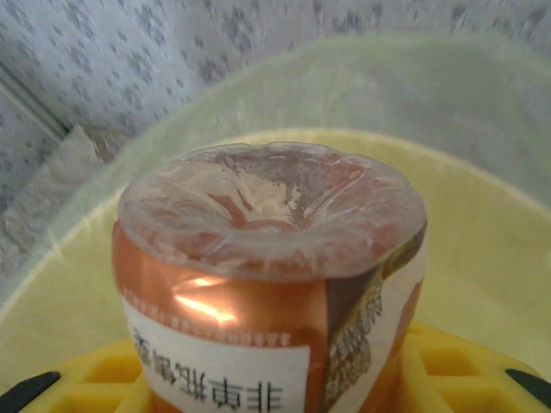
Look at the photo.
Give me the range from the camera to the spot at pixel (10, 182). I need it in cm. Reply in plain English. Estimated at 64.5 centimetres.
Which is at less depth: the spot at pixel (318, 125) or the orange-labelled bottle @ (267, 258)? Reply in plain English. That's the orange-labelled bottle @ (267, 258).
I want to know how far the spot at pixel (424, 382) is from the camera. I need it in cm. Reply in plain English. The camera is 6.0 centimetres from the spot at pixel (424, 382).
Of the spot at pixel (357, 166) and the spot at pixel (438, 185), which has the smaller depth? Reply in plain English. The spot at pixel (357, 166) is nearer the lens.
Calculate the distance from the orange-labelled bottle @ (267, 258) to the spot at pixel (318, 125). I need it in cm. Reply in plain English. My estimate is 13.0 centimetres.
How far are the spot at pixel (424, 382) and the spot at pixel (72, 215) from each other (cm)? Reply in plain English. I get 16.8 centimetres.
